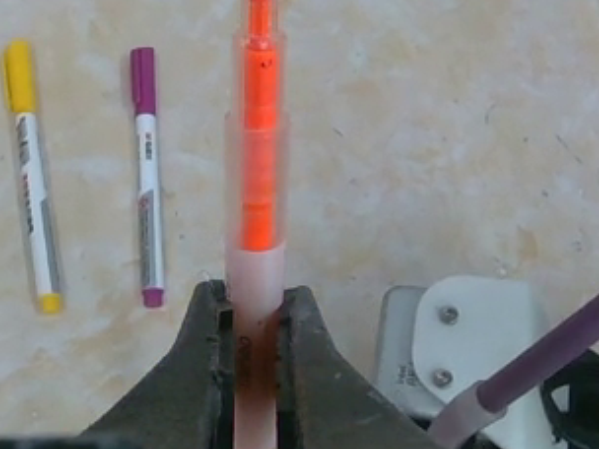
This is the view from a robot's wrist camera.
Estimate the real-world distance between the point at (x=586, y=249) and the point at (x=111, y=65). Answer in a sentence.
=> The Euclidean distance from the point at (x=586, y=249) to the point at (x=111, y=65) measures 29.2cm.
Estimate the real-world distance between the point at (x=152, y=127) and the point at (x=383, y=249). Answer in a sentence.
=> The Euclidean distance from the point at (x=152, y=127) to the point at (x=383, y=249) measures 13.8cm.
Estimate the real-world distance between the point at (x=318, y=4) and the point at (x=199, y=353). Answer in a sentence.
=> The Euclidean distance from the point at (x=318, y=4) to the point at (x=199, y=353) measures 38.7cm.
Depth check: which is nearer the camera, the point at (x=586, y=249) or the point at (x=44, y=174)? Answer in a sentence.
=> Comparing the point at (x=586, y=249) with the point at (x=44, y=174), the nearer to the camera is the point at (x=44, y=174).
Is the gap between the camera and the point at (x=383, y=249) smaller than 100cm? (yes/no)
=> Yes
